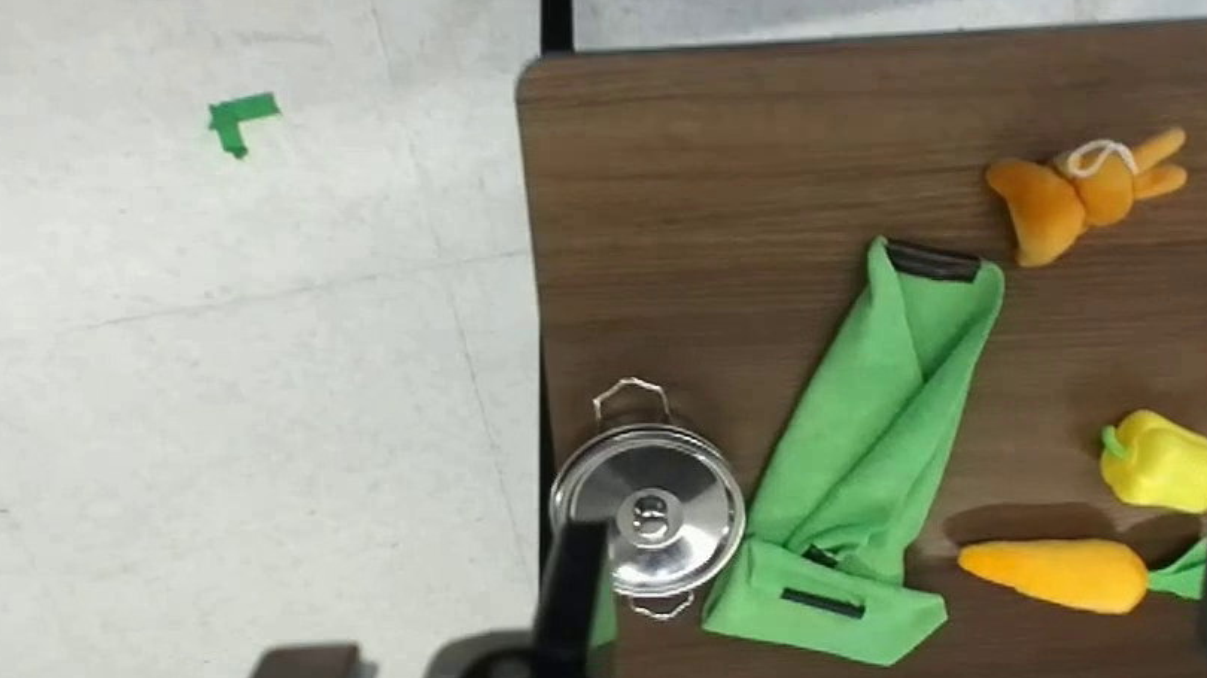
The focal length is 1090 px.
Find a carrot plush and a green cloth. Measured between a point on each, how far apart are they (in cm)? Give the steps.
Carrot plush: pixel (1063, 575), depth ~ 63.1 cm
Green cloth: pixel (872, 453), depth ~ 59.6 cm
Gap in the image plane ~ 13.5 cm
Depth gap = 63.1 - 59.6 = 3.5 cm
Distance = sqrt(gap in the image plane**2 + depth gap**2) = sqrt(13.5**2 + 3.5**2) = 13.9 cm
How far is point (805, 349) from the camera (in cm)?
58.1
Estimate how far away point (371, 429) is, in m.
1.388
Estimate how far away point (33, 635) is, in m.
1.488
